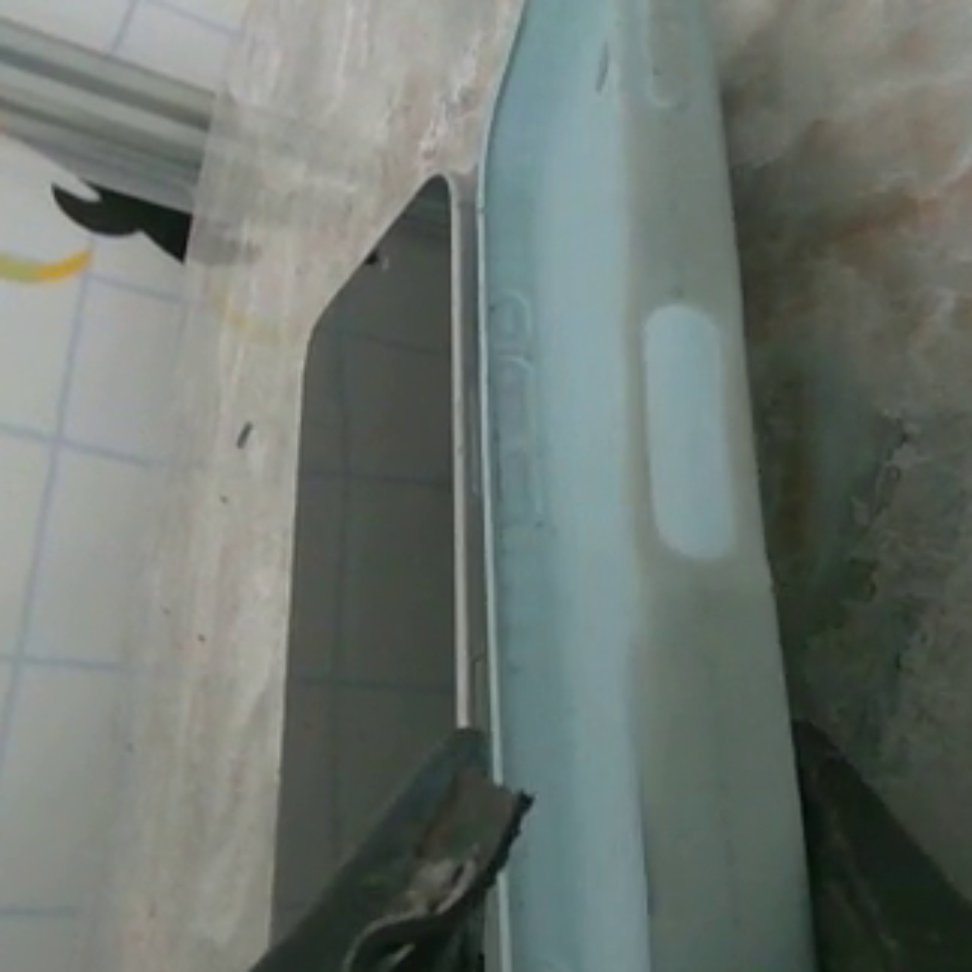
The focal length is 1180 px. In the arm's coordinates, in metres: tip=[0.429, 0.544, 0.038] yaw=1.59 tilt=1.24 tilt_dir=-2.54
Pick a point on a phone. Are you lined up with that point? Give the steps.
Phone: pixel (371, 576)
Spot straight below the gripper: (856, 808)
Gap right in the image ~ -0.098 m
Gap up in the image ~ 0.043 m
Image right, in the arm's axes = (cos(yaw), sin(yaw)) = (cos(1.59), sin(1.59)) = (-0.019, 1.000)
Image up, in the arm's axes = (-sin(yaw), cos(yaw)) = (-1.000, -0.019)
Move = gap right * image right + gap up * image up = -0.098 * (-0.019, 1.000) + 0.043 * (-1.000, -0.019) = (-0.041, -0.099) m
Goal = tip + move = (0.429, 0.544) + (-0.041, -0.099) = (0.388, 0.445) m
Distance to move = sqrt((-0.041)**2 + (-0.099)**2) = 0.107 m
Lined up (within 0.02 m)? 0.107 >= 0.02, so no
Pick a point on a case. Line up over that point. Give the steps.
Case: pixel (642, 546)
Spot straight below the gripper: (856, 808)
Gap right in the image ~ 0.016 m (measured in the arm's xy plane; from this camera angle, the point appears left of the landing spot)
Gap up in the image ~ 0.015 m
Image right, in the arm's axes = (cos(yaw), sin(yaw)) = (cos(1.59), sin(1.59)) = (-0.019, 1.000)
Image up, in the arm's axes = (-sin(yaw), cos(yaw)) = (-1.000, -0.019)
Move = gap right * image right + gap up * image up = 0.016 * (-0.019, 1.000) + 0.015 * (-1.000, -0.019) = (-0.015, 0.016) m
Goal = tip + move = (0.429, 0.544) + (-0.015, 0.016) = (0.414, 0.560) m
Distance to move = sqrt((-0.015)**2 + 0.016**2) = 0.022 m
Already lined up (within 0.02 m)? 0.022 >= 0.02, so no
